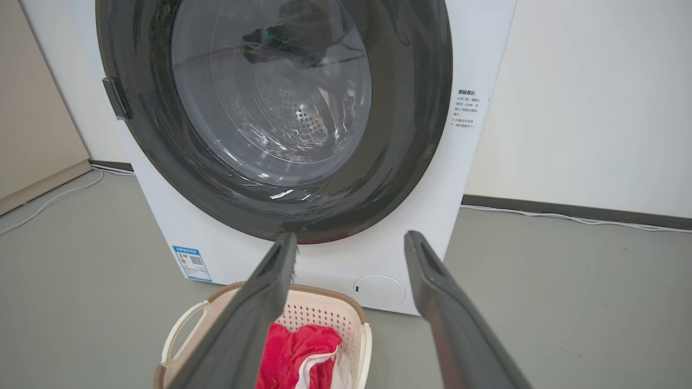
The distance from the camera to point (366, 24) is 31.6 cm.
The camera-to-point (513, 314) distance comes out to 70.3 cm.
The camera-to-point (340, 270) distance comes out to 61.3 cm.
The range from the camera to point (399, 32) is 30.8 cm.
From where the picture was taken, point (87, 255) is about 86.5 cm away.
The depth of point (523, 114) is 94.1 cm.
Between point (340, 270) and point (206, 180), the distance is 33.5 cm.
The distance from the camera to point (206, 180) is 50.1 cm.
